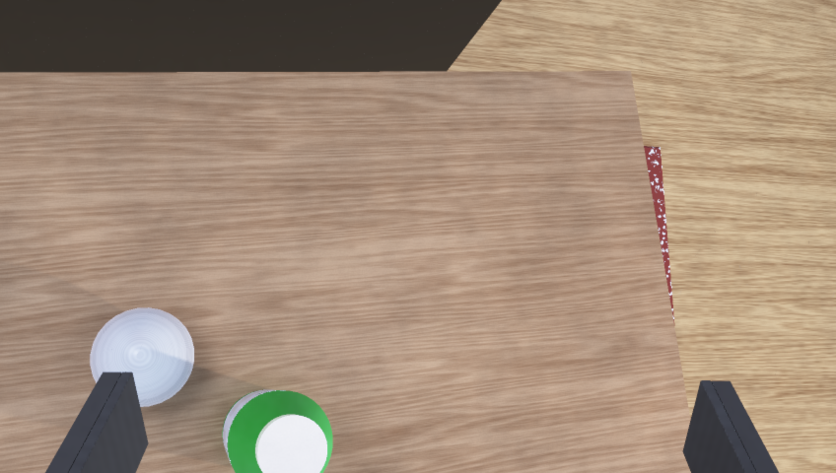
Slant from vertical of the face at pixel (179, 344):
40°
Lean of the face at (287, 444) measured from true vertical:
90°
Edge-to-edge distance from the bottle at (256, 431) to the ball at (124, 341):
0.03 m
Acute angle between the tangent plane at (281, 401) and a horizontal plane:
69°
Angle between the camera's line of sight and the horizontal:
71°
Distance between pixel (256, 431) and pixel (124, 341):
0.11 m
